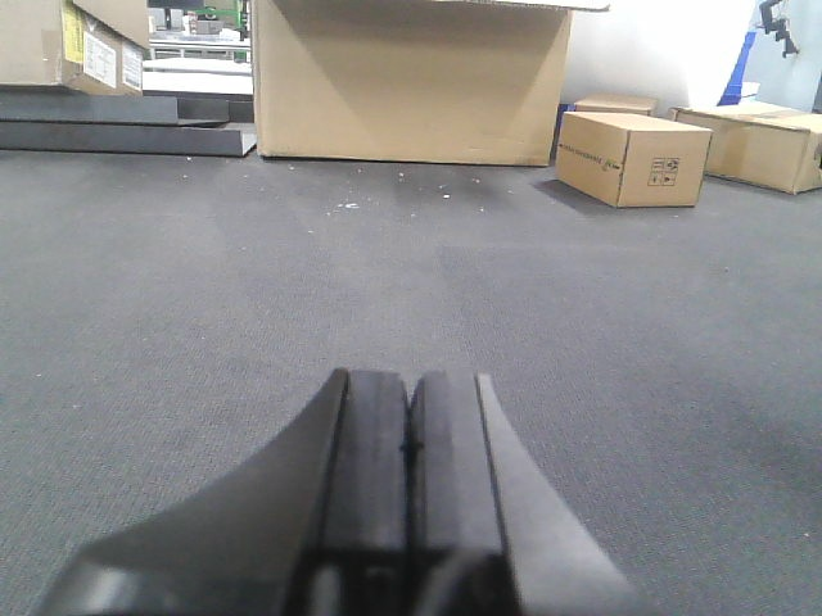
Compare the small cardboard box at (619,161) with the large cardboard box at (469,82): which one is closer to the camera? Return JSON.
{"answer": "small cardboard box"}
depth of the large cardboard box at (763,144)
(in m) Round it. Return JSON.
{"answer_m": 0.91}
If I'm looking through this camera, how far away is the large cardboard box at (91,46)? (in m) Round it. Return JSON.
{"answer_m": 0.91}
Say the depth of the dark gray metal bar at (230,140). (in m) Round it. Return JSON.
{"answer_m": 0.91}
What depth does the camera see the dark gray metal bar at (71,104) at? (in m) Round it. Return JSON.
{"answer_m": 0.88}
